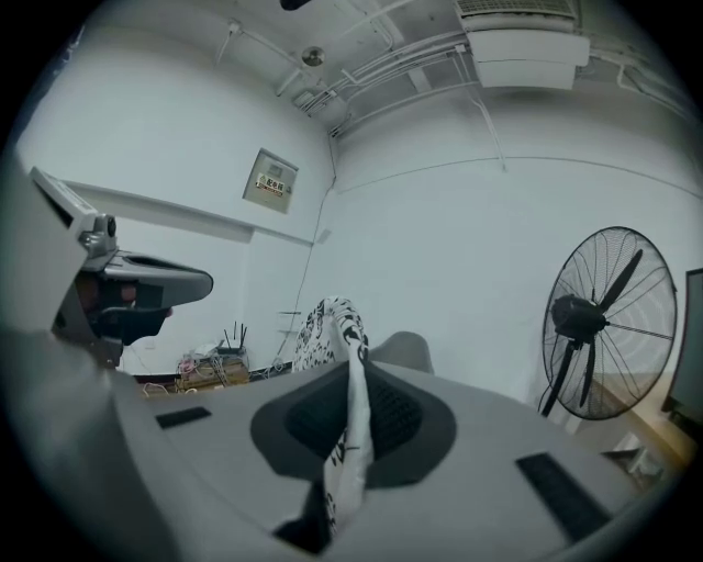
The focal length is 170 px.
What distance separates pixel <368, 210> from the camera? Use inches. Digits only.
62.0
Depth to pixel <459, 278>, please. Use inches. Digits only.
40.2
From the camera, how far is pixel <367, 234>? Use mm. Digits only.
1556
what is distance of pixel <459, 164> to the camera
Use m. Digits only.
1.045
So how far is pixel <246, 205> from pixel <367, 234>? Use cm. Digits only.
115.6
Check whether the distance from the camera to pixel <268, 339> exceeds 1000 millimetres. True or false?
true
